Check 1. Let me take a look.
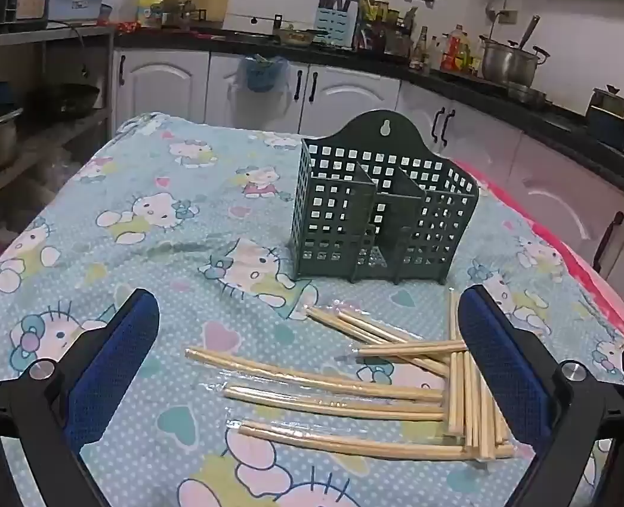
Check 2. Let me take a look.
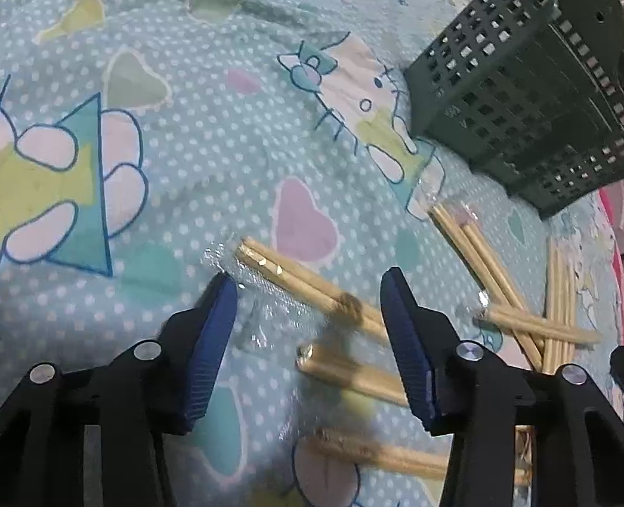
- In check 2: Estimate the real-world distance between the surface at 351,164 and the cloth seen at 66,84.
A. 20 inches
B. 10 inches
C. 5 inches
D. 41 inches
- C. 5 inches
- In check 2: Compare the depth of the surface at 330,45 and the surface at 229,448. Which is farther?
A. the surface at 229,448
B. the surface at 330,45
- B. the surface at 330,45
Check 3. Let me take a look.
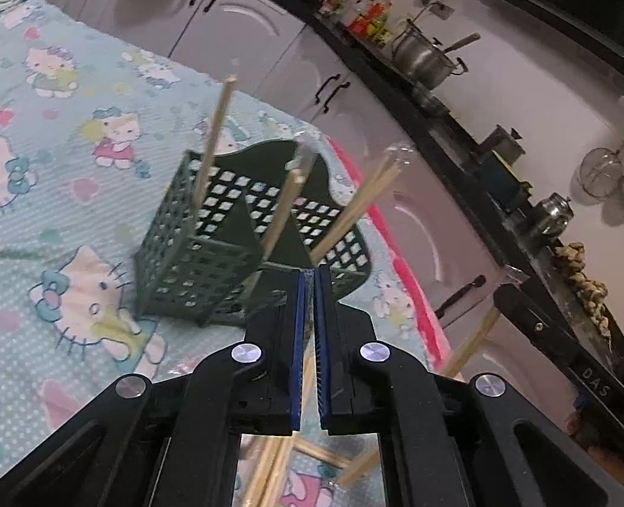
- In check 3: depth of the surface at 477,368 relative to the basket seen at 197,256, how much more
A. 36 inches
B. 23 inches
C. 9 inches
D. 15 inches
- D. 15 inches
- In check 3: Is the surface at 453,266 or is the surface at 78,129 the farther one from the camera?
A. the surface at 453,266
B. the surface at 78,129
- A. the surface at 453,266
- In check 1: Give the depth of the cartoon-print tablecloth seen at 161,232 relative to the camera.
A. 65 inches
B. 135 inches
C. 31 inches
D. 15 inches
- D. 15 inches
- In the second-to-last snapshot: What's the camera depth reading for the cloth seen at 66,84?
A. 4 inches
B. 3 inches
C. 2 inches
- A. 4 inches
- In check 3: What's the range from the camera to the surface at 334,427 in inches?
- 3 inches.
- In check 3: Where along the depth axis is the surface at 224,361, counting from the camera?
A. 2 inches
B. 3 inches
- B. 3 inches
